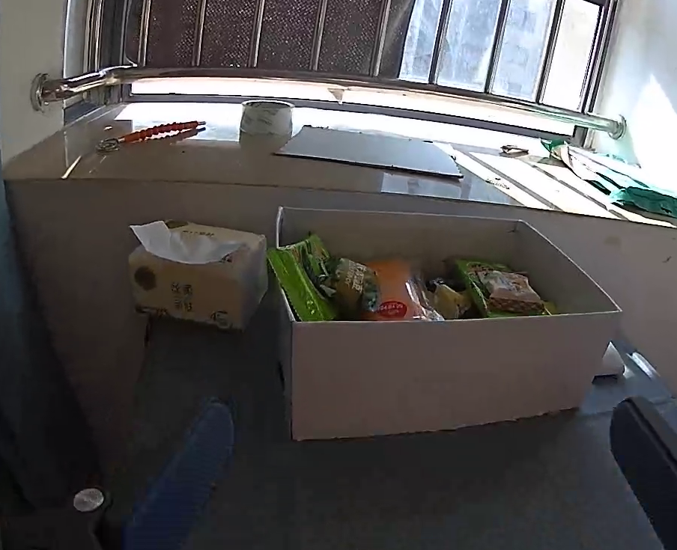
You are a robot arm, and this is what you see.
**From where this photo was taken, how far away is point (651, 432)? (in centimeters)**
Its depth is about 8.4 centimeters.

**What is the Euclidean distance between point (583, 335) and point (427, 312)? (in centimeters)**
~13.9 centimeters

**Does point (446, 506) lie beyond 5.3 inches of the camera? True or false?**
True.

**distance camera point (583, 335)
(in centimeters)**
I'd estimate 35.2 centimeters.

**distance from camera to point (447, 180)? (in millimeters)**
629 millimeters from the camera.

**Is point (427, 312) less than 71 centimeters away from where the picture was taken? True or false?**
True.

